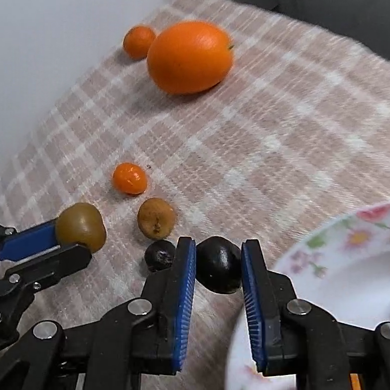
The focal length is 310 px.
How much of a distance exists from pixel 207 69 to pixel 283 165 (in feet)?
0.32

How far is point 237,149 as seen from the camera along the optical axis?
0.748 feet

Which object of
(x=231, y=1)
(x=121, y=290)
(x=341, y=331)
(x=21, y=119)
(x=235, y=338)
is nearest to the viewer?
(x=341, y=331)

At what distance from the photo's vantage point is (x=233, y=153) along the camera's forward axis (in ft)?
0.75

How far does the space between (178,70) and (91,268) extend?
173 mm

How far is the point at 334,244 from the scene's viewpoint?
149 mm

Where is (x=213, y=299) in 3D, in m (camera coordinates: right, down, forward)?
(0.011, 0.068, 0.191)

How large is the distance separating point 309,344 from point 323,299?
100mm

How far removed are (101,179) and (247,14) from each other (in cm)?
22.8

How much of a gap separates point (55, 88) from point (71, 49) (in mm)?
55

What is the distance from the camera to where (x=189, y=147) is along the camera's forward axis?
0.807 feet

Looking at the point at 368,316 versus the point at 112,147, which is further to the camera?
the point at 112,147

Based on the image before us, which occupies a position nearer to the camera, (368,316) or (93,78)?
(368,316)

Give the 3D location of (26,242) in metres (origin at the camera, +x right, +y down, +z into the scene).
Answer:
(-0.111, 0.033, 0.180)

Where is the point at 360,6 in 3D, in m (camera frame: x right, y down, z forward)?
(0.223, -0.253, 0.314)

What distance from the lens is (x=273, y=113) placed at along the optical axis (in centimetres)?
22.6

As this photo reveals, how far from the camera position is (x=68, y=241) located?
0.18 m

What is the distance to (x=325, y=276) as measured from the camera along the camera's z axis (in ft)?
0.50

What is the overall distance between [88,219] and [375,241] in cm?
16.4

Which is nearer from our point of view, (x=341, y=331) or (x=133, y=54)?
(x=341, y=331)

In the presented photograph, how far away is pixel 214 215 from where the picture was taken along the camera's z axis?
21.5 cm

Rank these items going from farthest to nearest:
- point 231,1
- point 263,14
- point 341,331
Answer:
point 231,1
point 263,14
point 341,331

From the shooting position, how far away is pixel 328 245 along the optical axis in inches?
5.90
